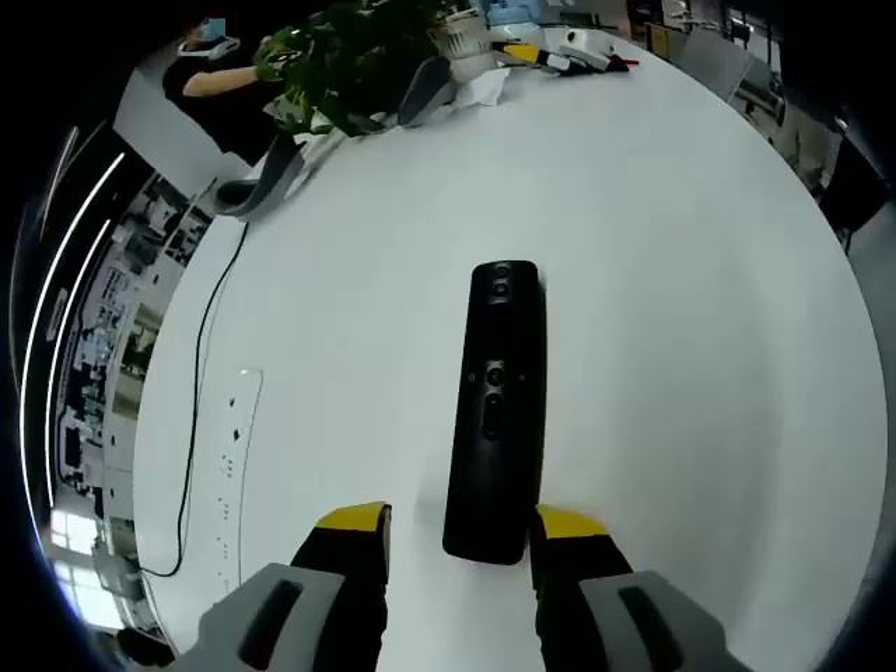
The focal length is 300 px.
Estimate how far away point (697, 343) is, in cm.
12.0
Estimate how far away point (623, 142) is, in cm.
18.3
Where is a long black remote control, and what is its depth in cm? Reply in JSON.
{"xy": [499, 426], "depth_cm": 12.4}
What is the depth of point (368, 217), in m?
0.230
